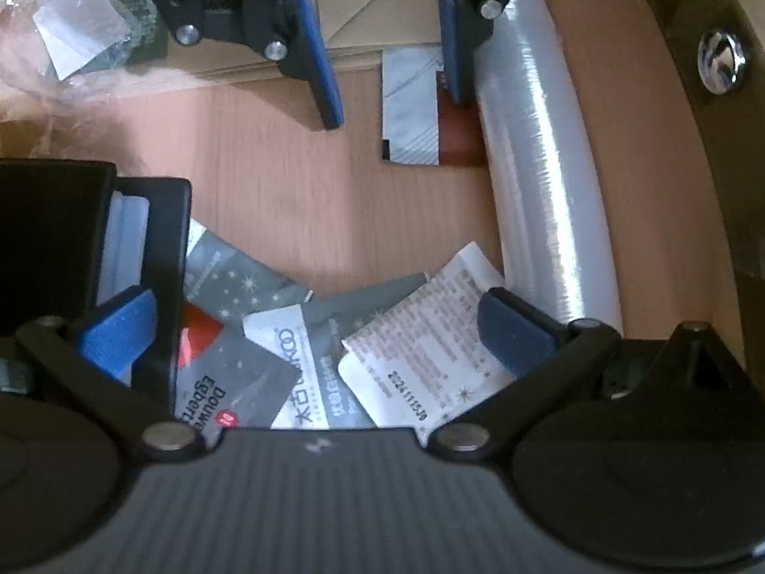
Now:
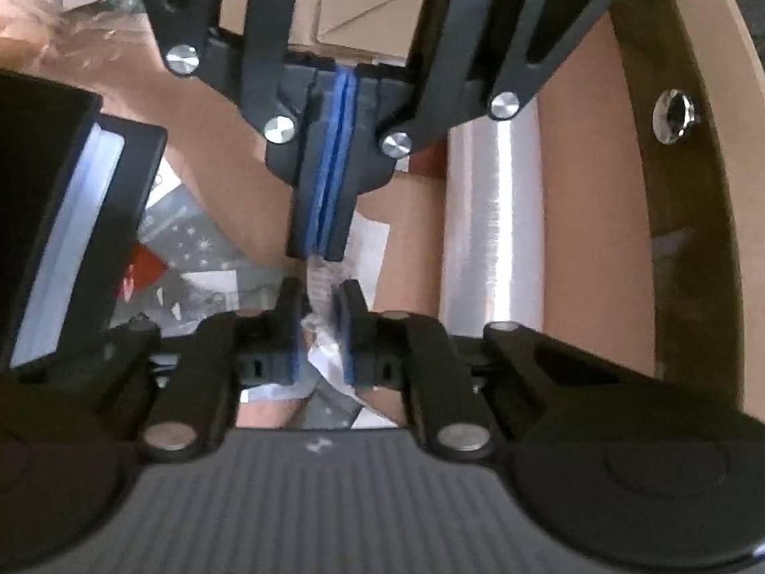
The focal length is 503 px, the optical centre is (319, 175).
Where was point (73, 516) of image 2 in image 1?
on the gripper
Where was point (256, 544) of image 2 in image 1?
on the gripper
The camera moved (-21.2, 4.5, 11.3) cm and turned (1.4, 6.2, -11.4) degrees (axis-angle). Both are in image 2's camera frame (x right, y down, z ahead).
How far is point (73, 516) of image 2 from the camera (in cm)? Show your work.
Match in image 1: it moves with the camera, so can't triangulate
Depth by eye ~ 4.2 cm
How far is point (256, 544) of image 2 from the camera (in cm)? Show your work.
Match in image 1: it moves with the camera, so can't triangulate
Depth by eye ~ 4.2 cm
